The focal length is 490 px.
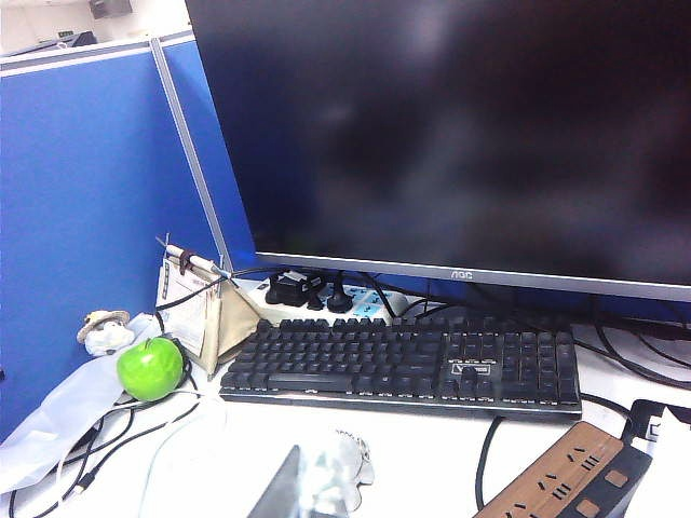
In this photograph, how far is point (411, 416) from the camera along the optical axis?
0.56 m

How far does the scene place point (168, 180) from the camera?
85.9cm

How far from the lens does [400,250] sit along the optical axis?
1.902ft

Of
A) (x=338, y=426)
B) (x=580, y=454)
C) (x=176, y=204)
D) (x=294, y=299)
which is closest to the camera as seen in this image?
(x=580, y=454)

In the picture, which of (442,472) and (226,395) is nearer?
(442,472)

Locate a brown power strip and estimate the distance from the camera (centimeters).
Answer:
[561,481], 41.5 centimeters

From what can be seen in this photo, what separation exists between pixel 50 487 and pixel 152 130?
1.788ft

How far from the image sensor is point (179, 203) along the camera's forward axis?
2.886 ft

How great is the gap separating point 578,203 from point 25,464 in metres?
0.65

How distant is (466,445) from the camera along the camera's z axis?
51.1cm

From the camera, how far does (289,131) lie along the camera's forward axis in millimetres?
572

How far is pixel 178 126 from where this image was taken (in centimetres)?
86.8

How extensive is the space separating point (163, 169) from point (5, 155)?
246 mm

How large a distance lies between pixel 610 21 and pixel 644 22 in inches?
0.90

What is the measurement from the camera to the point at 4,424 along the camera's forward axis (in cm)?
64.9

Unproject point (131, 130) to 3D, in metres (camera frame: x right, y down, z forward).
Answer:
(-0.354, -0.204, 0.791)

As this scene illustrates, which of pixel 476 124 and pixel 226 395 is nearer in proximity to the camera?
pixel 476 124

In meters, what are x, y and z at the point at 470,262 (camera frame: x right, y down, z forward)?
(0.131, 0.006, 0.541)
